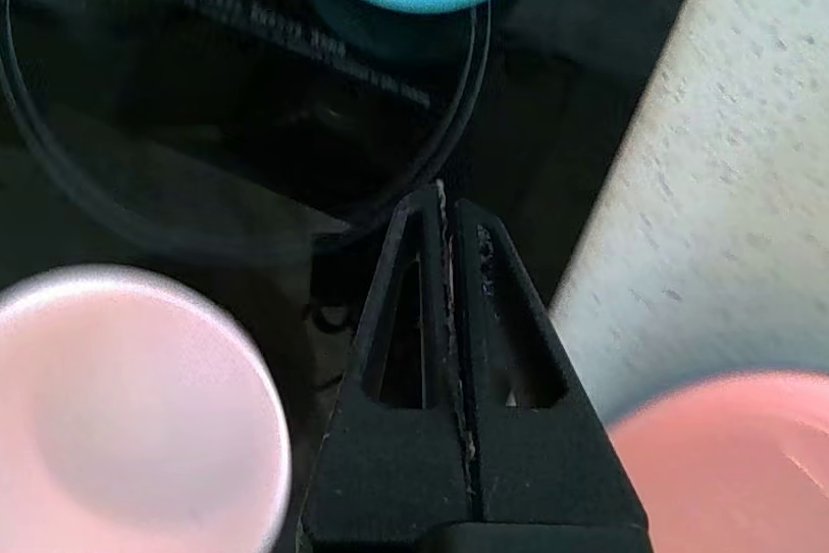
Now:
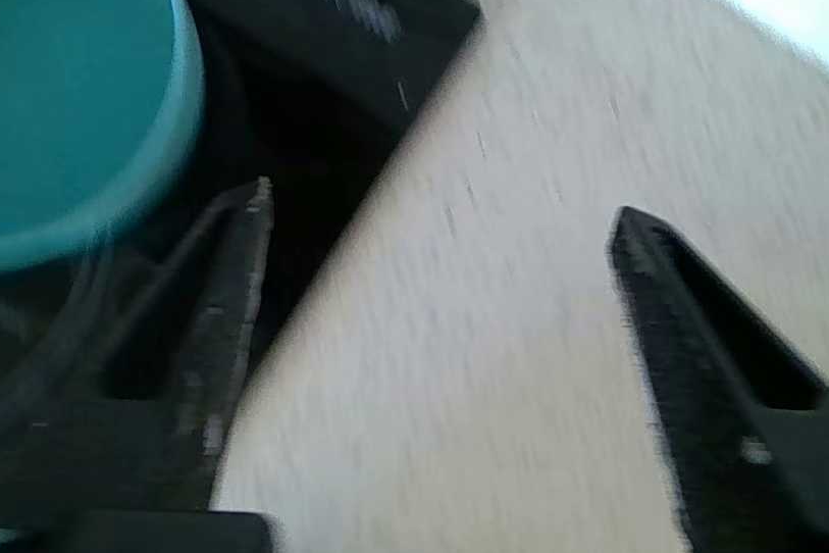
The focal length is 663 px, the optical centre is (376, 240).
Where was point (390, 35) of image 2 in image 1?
out of view
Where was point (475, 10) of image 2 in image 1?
out of view
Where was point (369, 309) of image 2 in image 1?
[686, 34]
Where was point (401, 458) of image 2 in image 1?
[735, 161]
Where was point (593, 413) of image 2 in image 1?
out of view
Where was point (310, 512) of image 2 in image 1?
[665, 221]
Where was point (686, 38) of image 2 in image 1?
out of view
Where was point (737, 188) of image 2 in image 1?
out of view
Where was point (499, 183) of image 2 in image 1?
out of view
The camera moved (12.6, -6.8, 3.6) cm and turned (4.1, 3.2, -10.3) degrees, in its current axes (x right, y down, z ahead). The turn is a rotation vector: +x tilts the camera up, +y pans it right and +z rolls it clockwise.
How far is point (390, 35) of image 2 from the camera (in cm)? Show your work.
Same point in image 1: out of view, so can't triangulate
Estimated depth: about 25.3 cm
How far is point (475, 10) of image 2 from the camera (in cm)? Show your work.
Same point in image 1: out of view, so can't triangulate
Estimated depth: about 25.5 cm
